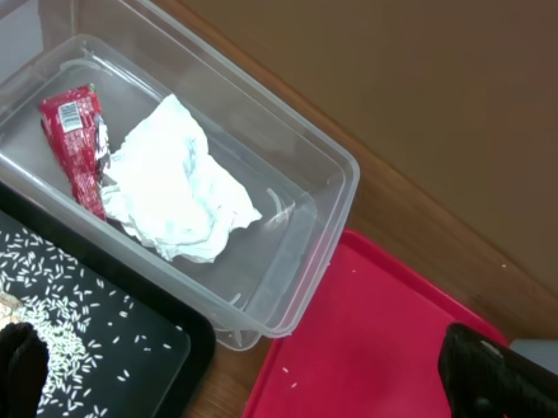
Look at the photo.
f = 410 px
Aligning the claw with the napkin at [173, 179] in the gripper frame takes 6.5 centimetres left and 7.9 centimetres down.
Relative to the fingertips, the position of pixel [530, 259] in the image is higher.
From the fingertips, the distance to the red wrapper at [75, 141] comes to 31.8 centimetres.
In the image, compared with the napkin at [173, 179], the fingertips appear lower.
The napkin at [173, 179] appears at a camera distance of 38.1 centimetres.
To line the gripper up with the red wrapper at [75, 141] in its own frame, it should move 14.9 centimetres left and 4.2 centimetres down.
